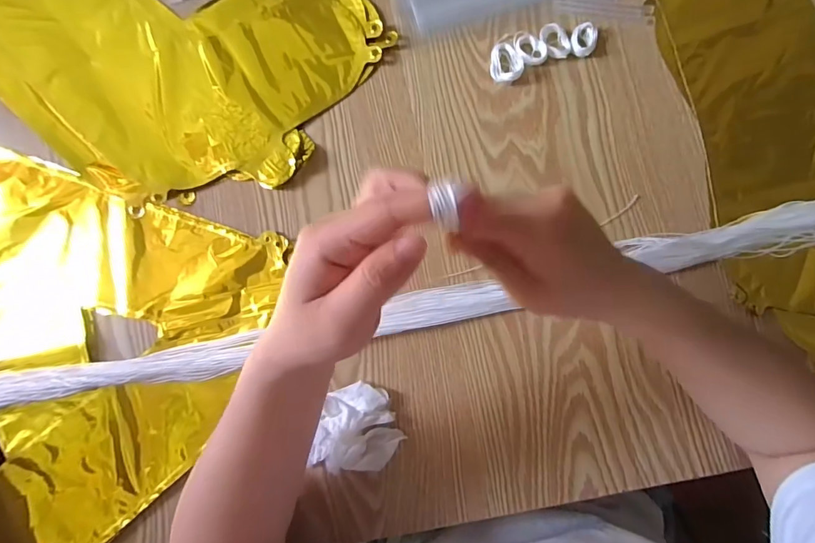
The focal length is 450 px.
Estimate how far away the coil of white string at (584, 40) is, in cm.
40.2
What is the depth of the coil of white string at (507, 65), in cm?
40.3
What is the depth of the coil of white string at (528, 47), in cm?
40.4
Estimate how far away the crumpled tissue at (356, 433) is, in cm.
36.9
